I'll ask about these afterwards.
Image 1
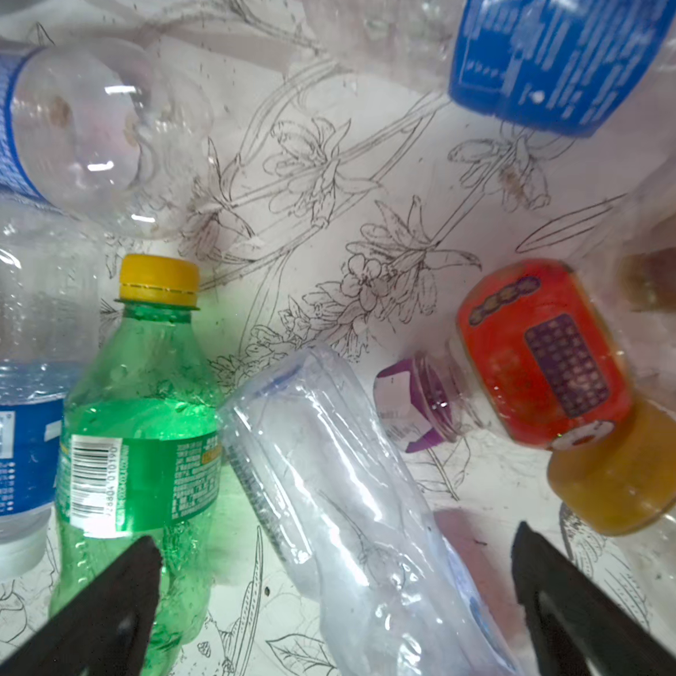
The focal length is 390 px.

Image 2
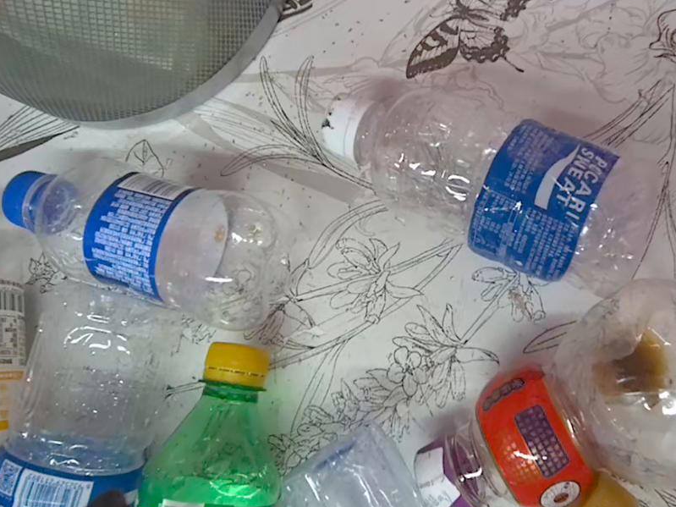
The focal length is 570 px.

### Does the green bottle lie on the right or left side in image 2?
Left.

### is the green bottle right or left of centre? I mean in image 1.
Left.

